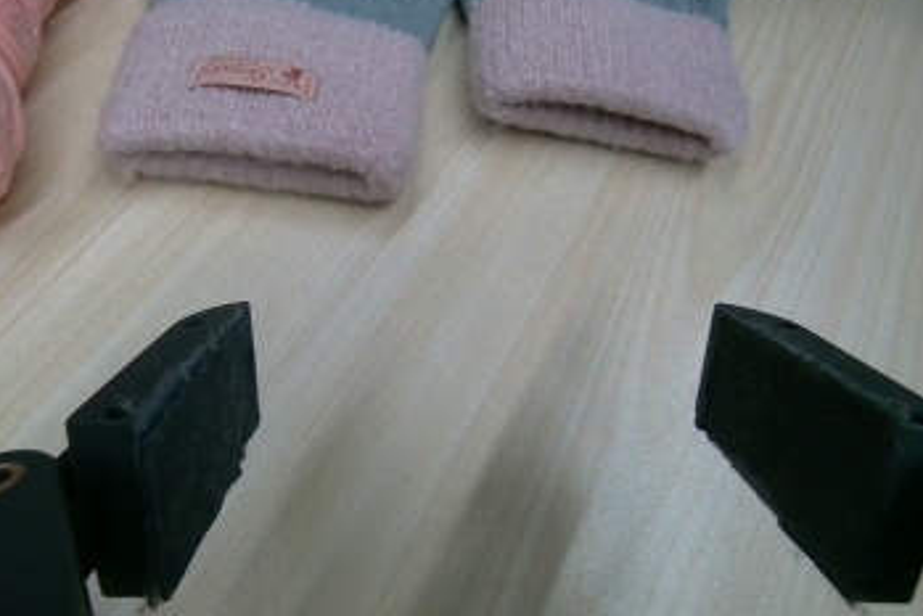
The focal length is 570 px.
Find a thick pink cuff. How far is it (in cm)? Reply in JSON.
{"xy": [604, 70], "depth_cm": 15.6}
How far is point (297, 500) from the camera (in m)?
0.117
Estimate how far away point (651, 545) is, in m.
0.120
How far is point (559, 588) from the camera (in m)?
0.114
